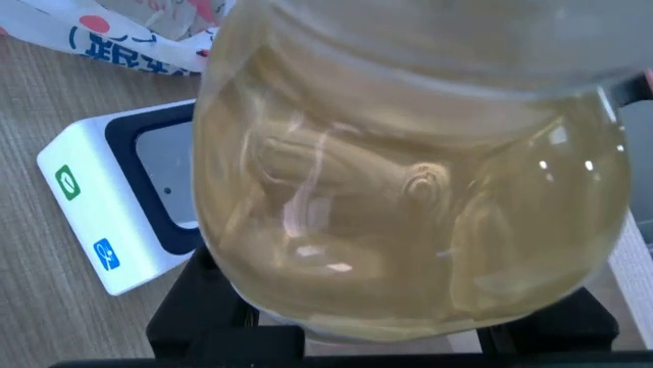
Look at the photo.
From the look of it, the point at <72, 300> is 17.4 centimeters from the camera.
The distance separating the point at <171, 29> and the point at <160, 43> is roughly 5.4 centimeters.
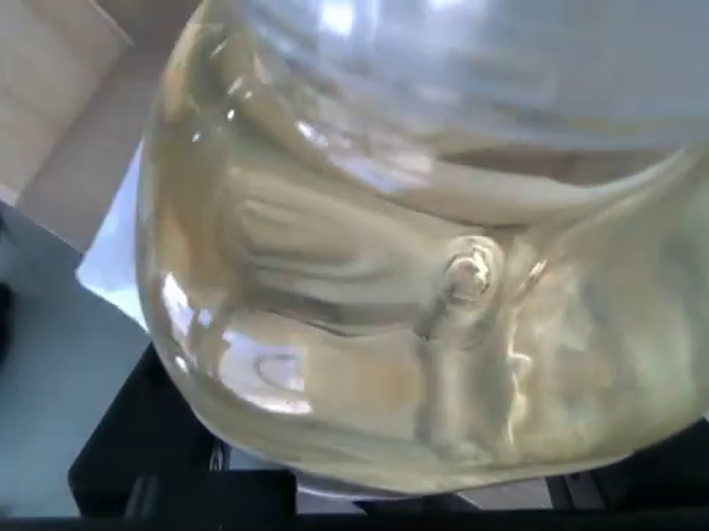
From the look of it, the point at <16, 103> is 65.5 centimeters from the camera.
The distance separating the point at <76, 158> and the point at <129, 334> is roughly 84.6 centimeters.
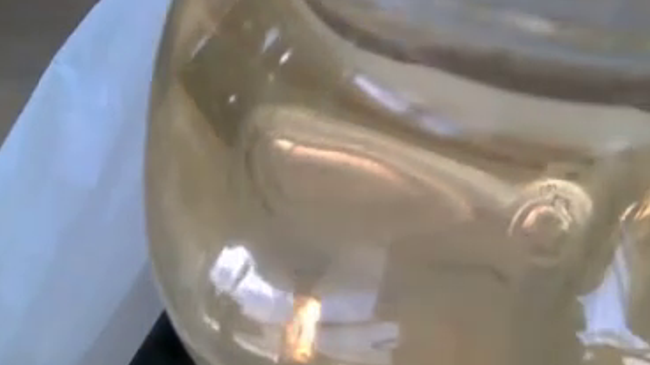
From the look of it, the point at <80, 346> is 23.8 centimeters from the camera.
The distance separating the point at <66, 120> and the point at <83, 46> is roughly 2.9 centimeters.
